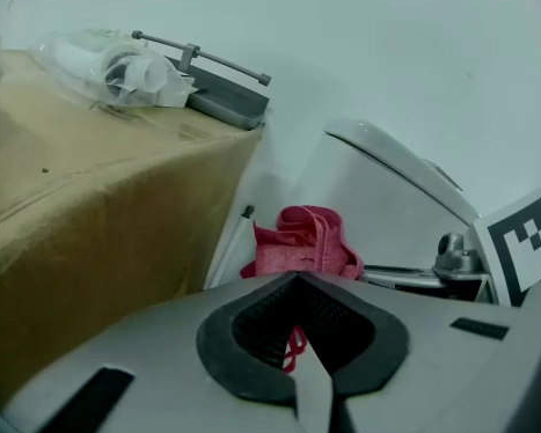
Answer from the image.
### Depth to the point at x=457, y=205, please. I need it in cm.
14.6 centimetres from the camera.

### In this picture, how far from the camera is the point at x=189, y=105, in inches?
9.3 inches.

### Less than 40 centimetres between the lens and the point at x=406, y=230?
Yes.

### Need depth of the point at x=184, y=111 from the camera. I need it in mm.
Approximately 202 millimetres.

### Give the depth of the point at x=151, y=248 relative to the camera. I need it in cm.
The point at x=151, y=248 sits about 10.3 centimetres away.

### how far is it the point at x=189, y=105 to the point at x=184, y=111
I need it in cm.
About 4.8 centimetres apart.

